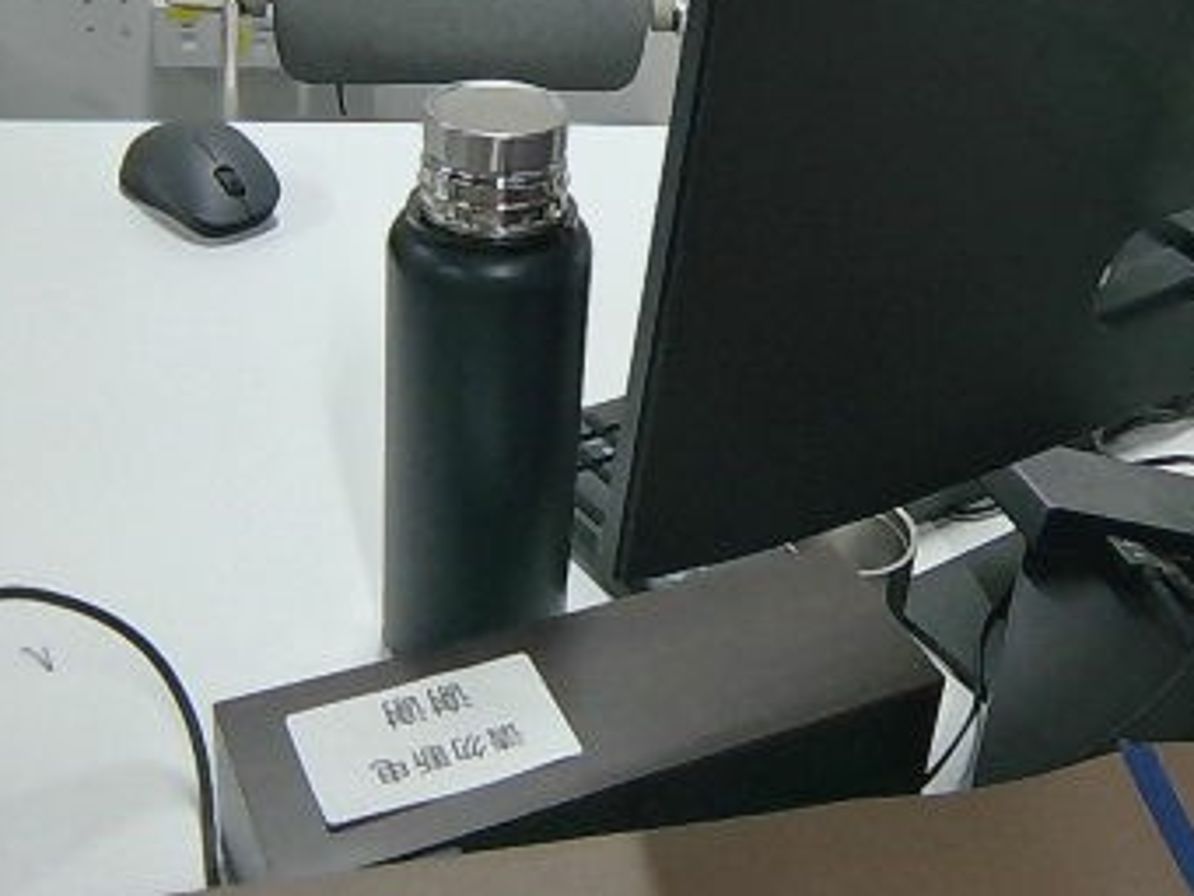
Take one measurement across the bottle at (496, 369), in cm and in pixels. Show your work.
Physical size ≈ 6.5 cm
Edges: (387, 364), (579, 374)
Size in pixels = √((579 − 387)² + (374 − 364)²) = 192 px
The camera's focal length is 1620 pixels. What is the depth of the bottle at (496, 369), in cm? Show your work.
Depth = focal length × physical size / size in pixels = 1620 × 6.5 / 192 = 54.8 cm
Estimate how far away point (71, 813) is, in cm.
54.0
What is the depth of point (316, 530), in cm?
68.5
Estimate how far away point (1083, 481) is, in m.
0.682
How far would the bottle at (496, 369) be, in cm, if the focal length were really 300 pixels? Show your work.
Depth = focal length × physical size / size in pixels = 300 × 6.5 / 192 = 10.2 cm
